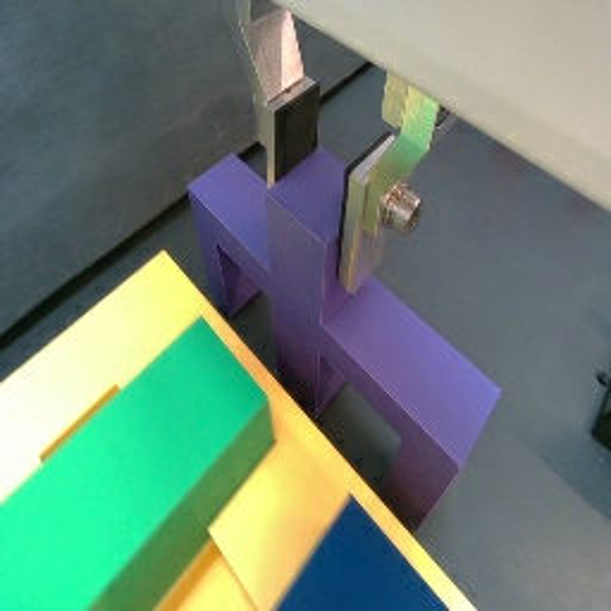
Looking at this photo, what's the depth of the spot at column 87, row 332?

It's about 167 mm away.

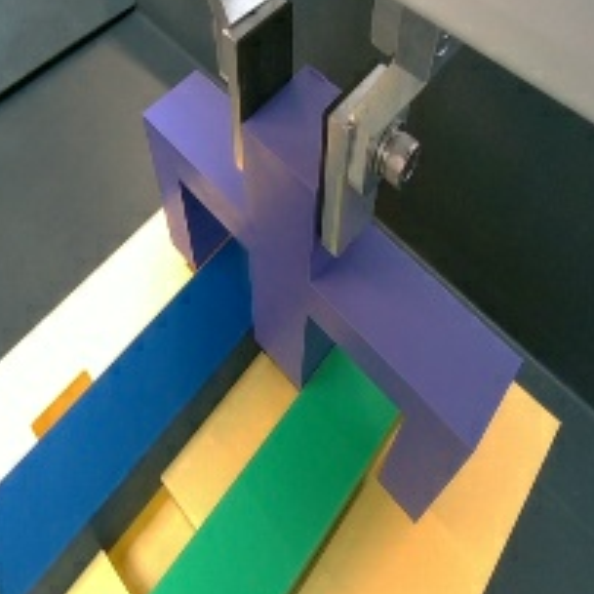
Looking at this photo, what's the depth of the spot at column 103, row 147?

It's about 375 mm away.

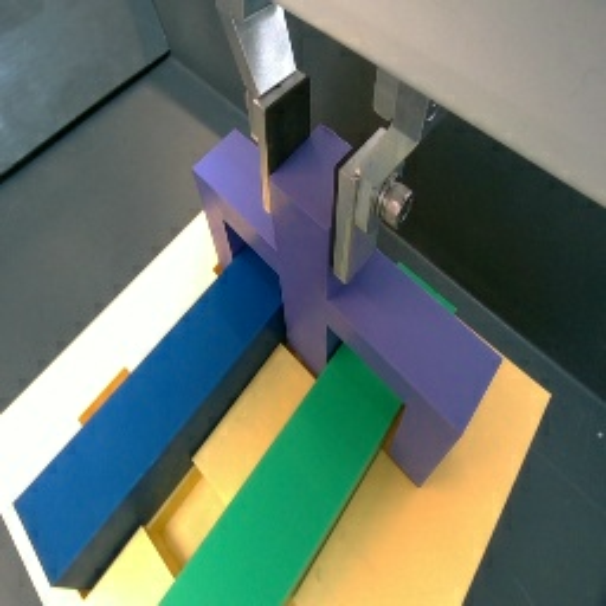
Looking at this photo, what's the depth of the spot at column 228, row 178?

It's about 204 mm away.

